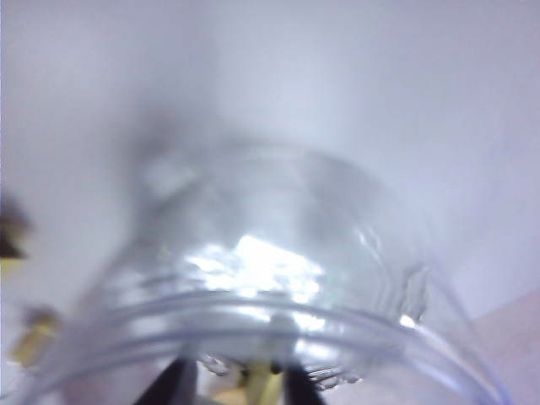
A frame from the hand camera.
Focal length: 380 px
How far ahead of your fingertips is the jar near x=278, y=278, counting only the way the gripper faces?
3.1 centimeters
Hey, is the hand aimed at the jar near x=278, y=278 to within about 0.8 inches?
Yep
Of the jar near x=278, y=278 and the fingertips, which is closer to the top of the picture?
The jar near x=278, y=278
